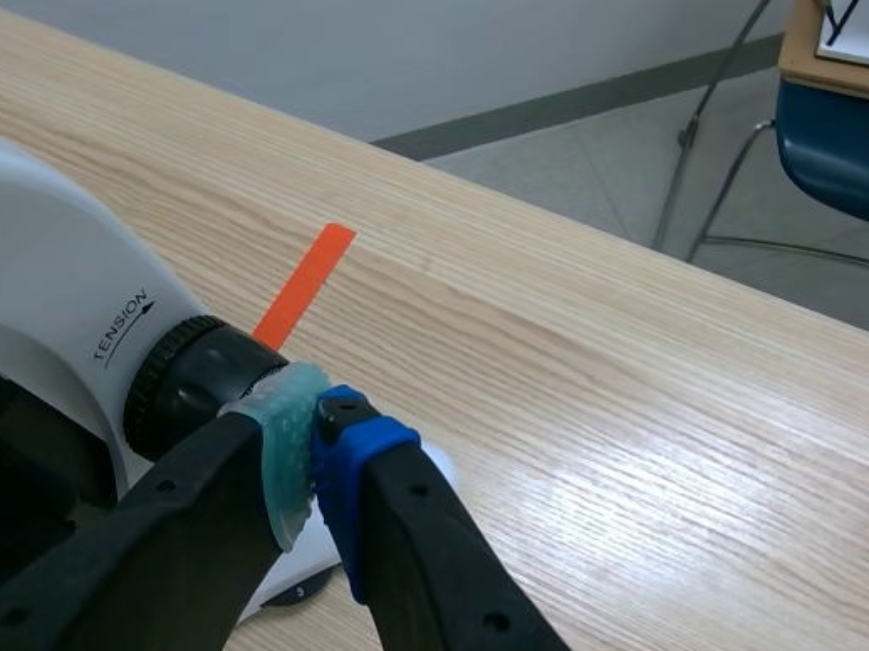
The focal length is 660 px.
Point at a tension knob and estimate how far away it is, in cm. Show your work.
Pixel: (190, 385)
Edge pixels: (122, 425), (245, 334)
Apparent size = √((245 − 122)² + (425 − 334)²) = 153 px
True size ≈ 4.9 cm
Depth = focal length × true size ÷ apparent size = 660 × 4.9 ÷ 153 = 21.1 cm
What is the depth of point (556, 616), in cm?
31.8
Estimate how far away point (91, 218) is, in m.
0.17
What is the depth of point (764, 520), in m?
0.33
